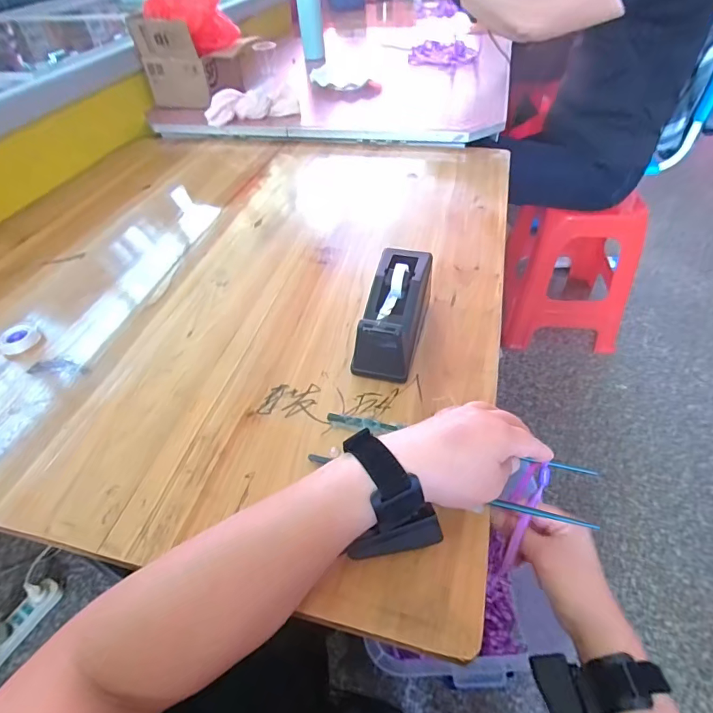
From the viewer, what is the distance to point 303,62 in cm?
131.7

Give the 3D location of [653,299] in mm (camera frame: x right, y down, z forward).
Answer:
(1051, -203, 1557)

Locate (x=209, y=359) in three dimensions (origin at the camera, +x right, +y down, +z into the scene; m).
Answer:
(-0.167, 0.003, 0.497)

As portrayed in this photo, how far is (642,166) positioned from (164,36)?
1.140m

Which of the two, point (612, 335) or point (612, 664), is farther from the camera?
point (612, 335)

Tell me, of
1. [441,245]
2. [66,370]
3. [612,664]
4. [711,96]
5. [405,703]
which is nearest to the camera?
[612,664]

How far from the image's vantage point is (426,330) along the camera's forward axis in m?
0.513

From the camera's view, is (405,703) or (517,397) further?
(517,397)

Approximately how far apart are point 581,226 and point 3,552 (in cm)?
171.9

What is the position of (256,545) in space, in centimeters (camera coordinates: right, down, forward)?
(-6.3, 12.0, 27.8)

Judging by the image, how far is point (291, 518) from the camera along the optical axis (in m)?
0.286

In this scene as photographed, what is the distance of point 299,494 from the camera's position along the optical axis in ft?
0.972

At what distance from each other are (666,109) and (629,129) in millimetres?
90

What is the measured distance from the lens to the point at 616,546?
1.019 meters

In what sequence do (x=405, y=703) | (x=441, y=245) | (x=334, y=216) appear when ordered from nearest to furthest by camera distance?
1. (x=441, y=245)
2. (x=334, y=216)
3. (x=405, y=703)

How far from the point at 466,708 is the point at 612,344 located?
107.5cm

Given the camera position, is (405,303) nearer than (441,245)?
Yes

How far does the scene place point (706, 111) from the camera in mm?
1315

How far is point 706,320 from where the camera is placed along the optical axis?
1.459 metres

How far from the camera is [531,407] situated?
129.1 cm

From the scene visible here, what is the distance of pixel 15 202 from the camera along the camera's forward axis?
33.34 inches

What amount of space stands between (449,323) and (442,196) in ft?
1.031

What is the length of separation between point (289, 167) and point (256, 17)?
1151mm
